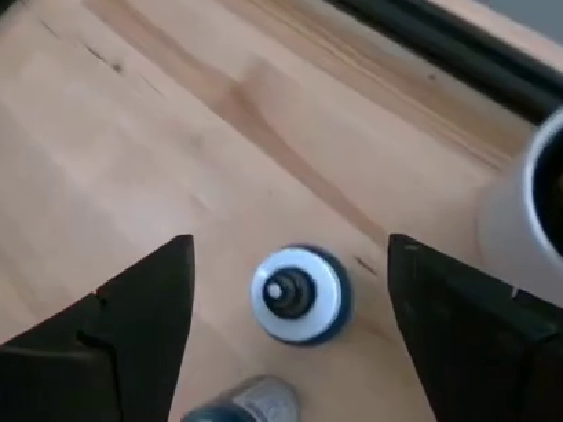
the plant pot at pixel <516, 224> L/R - Right
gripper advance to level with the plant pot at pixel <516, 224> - 4.4 centimetres
